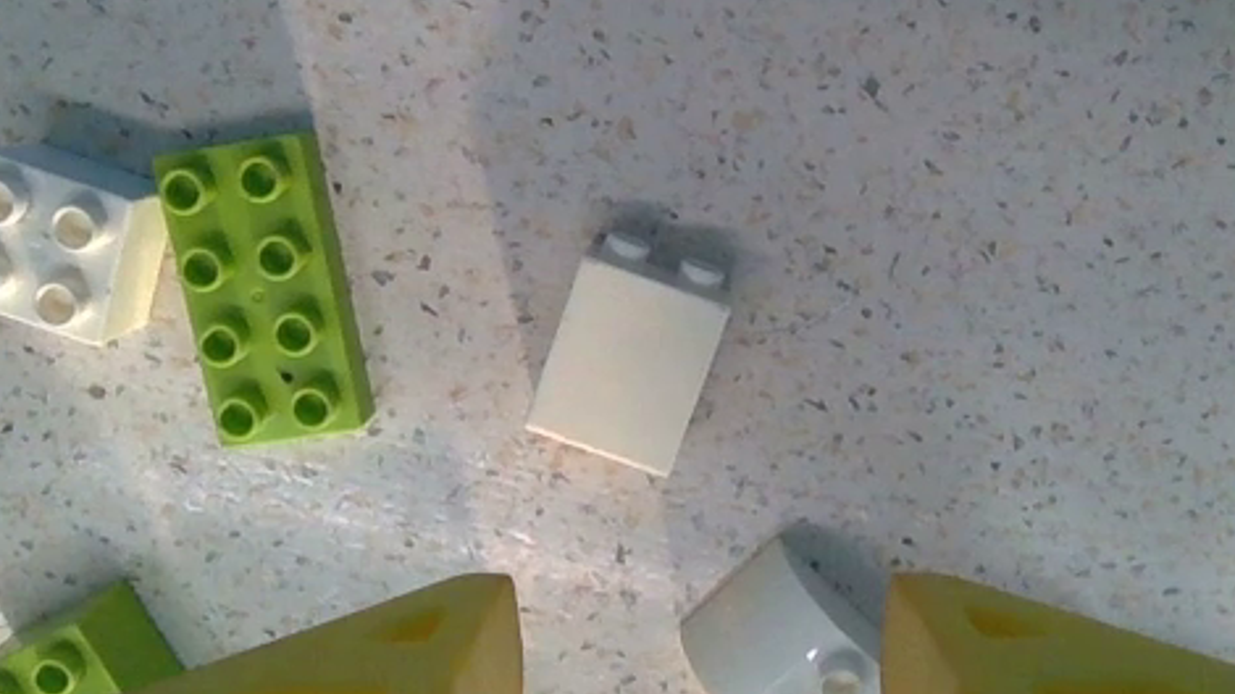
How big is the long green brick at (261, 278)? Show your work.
True span ≈ 6.2 cm
Edges: (233, 146), (296, 436)
Apparent span = √((296 - 233)² + (436 - 146)²) = 297 px
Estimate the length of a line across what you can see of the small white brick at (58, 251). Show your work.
True span ≈ 3.5 cm
Edges: (39, 327), (83, 160)
Apparent span = √((83 - 39)² + (327 - 160)²) = 173 px
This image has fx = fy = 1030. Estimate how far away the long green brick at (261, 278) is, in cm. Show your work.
Distance = focal length × true span / apparent span = 1030 × 6.2 / 297 = 21.5 cm
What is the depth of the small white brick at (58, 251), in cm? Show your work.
Distance = focal length × true span / apparent span = 1030 × 3.5 / 173 = 20.8 cm
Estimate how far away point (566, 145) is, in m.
0.21
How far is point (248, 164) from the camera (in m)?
0.20
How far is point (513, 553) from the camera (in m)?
0.23
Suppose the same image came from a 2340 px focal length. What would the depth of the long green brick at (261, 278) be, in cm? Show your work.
Distance = focal length × true span / apparent span = 2340 × 6.2 / 297 = 48.8 cm
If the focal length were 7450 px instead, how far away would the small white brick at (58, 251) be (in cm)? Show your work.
Distance = focal length × true span / apparent span = 7450 × 3.5 / 173 = 150.7 cm
